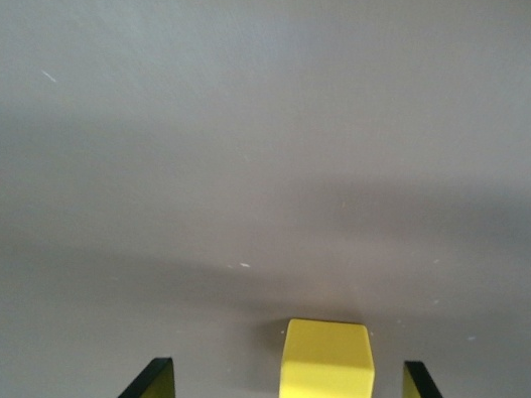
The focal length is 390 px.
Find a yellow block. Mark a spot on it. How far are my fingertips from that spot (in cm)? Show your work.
Where the fingertips would meet: at (292, 370), depth ≈ 16.4 cm
Yellow block: at (326, 380), depth ≈ 20.2 cm
Forward = object depth − fingertip depth = 20.2 − 16.4 = 3.8 cm
Right of the fingertips ≈ 1.5 cm
Down from the fingertips ≈ 1.9 cm
Distance = √(forward² + right² + down²) = √(3.8² + 1.5² + 1.9²) = 4.5 cm
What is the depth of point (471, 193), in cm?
22.5
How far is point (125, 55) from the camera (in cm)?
20.9
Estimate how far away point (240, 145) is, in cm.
22.1
